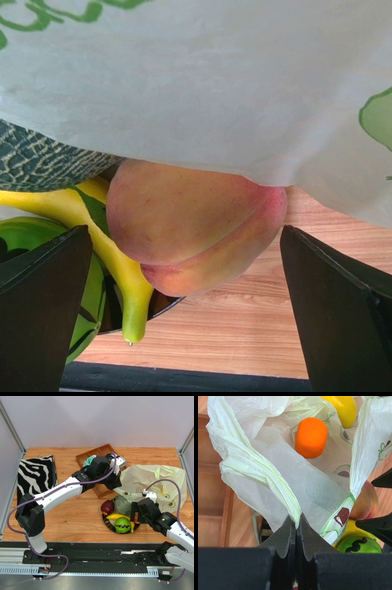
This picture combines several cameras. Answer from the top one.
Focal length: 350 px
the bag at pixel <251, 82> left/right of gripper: right
